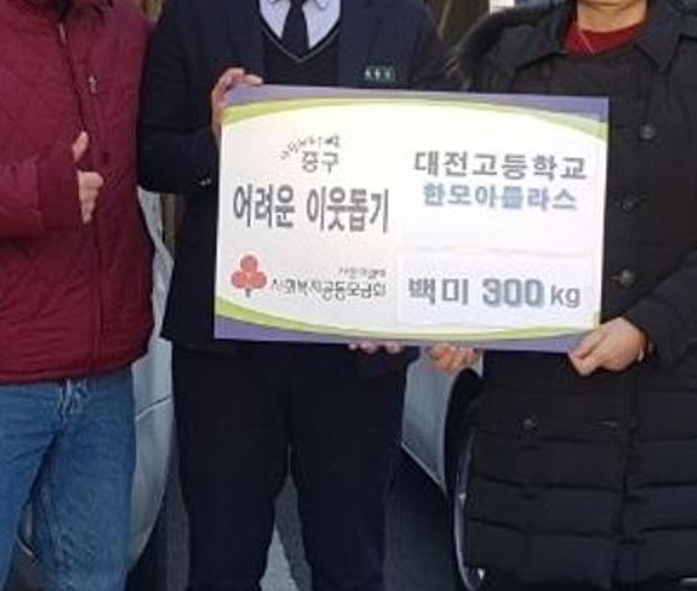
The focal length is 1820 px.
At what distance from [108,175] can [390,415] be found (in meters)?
0.66

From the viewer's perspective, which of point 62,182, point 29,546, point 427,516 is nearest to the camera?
point 62,182

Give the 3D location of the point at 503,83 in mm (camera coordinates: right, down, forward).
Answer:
(255, -351, 3051)

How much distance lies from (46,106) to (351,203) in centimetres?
53

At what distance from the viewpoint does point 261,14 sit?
123 inches

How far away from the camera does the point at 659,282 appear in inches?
116

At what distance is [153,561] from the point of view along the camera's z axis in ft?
13.2

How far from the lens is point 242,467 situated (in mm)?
3196

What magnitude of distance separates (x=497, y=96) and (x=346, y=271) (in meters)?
0.37

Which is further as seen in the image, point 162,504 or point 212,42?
point 162,504

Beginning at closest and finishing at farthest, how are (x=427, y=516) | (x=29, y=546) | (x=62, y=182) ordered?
1. (x=62, y=182)
2. (x=29, y=546)
3. (x=427, y=516)

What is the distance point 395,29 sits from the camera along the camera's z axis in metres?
3.14

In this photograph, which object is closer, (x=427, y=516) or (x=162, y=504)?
(x=162, y=504)

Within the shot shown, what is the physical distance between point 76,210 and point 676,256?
967mm

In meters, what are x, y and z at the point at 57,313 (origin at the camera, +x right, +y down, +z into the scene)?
(-0.49, 0.03, 3.04)

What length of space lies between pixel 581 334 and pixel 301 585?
224 cm

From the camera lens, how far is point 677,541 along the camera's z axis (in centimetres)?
298

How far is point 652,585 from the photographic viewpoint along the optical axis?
3064 mm

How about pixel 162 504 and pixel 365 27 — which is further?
pixel 162 504

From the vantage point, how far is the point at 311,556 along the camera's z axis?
331cm

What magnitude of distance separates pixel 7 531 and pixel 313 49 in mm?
980

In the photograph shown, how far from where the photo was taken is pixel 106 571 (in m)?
3.26

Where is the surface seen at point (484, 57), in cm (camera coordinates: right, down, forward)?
(23, -40, 312)
